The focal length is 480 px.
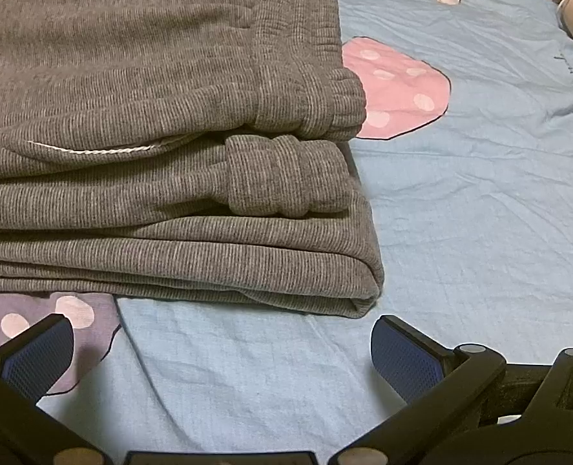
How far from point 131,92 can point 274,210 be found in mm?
80

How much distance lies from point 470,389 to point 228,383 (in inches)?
4.57

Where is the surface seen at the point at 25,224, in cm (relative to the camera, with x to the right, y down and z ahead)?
(-9.5, -0.2, 15.9)

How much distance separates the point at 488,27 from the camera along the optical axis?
0.455 m

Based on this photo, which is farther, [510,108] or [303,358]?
[510,108]

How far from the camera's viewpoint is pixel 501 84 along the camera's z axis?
35.5 cm

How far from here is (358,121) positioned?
0.202 metres

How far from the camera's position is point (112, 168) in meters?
0.174

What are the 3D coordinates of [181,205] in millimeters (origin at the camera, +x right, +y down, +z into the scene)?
(-40, -10, 179)

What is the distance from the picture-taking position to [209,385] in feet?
0.566

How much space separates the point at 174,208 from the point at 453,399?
132 millimetres

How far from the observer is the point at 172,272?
17.5 cm

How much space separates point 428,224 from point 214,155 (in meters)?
0.121

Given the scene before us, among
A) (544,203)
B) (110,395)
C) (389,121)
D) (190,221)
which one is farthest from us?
(389,121)

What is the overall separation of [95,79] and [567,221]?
0.913 feet

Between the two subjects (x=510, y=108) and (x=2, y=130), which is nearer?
(x=2, y=130)

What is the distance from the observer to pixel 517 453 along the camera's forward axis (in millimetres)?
58

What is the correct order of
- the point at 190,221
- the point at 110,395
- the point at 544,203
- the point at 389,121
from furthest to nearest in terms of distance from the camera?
the point at 389,121 → the point at 544,203 → the point at 190,221 → the point at 110,395

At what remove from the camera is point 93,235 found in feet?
0.563

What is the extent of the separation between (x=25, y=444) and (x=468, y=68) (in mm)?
406

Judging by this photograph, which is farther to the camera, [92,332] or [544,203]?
[544,203]

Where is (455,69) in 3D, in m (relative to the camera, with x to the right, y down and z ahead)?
(0.144, -0.132, 0.367)

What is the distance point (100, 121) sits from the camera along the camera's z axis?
0.554ft
